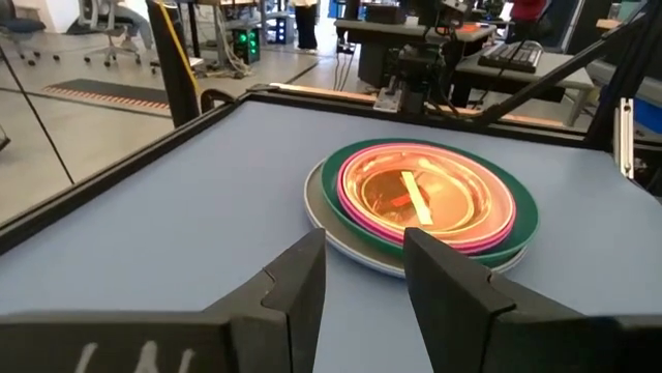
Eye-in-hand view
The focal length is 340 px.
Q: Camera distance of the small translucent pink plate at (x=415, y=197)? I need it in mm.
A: Around 378 millimeters.
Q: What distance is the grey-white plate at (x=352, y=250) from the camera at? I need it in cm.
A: 32.2 centimeters, roughly.
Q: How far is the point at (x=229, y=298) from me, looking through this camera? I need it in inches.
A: Around 2.4 inches.
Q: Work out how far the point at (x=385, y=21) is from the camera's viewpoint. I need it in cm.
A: Approximately 105.1 centimeters.
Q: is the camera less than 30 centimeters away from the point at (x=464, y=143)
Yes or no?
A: no
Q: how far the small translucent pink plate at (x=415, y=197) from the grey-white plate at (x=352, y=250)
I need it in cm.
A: 10.5 centimeters or so.
